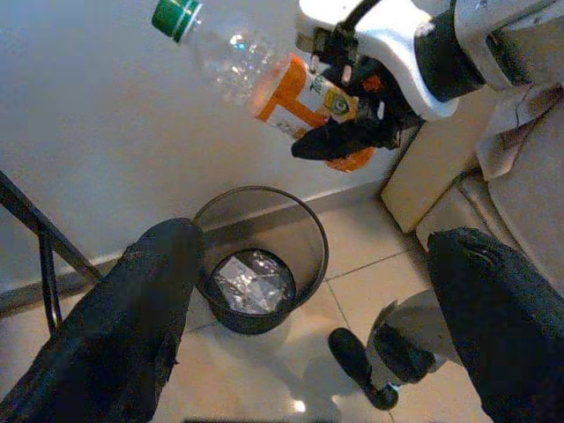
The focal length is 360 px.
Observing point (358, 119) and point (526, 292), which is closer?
point (526, 292)

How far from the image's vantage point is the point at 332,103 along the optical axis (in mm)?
249

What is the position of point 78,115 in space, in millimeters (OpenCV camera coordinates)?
(-266, -123, 458)

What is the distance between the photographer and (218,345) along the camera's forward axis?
2.588 ft

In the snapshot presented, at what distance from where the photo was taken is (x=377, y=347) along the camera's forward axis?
20.21 inches

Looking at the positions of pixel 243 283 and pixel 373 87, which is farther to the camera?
pixel 243 283

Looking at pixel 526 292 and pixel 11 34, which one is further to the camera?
pixel 11 34

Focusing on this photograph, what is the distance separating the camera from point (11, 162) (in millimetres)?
473

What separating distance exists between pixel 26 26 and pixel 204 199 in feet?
1.348

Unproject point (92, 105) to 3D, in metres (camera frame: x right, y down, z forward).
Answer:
(-0.245, -0.135, 0.454)

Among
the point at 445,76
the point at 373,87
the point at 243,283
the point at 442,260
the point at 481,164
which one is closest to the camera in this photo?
the point at 442,260

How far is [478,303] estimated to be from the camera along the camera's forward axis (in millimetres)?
77

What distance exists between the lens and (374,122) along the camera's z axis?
244 millimetres

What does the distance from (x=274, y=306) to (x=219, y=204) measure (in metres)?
0.276

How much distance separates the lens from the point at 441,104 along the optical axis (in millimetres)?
219

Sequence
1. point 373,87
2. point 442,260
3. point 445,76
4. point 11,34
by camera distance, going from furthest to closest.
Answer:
point 11,34 → point 373,87 → point 445,76 → point 442,260

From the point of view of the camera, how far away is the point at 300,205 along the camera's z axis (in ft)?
2.470

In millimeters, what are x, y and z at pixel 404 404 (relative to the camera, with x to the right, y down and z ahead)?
(255, 413, 765)

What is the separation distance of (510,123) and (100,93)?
2.061 ft

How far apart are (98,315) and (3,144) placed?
0.516m

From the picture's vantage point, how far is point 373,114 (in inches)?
9.48

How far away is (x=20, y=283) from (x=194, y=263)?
81.3 cm

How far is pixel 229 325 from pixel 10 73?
589 mm
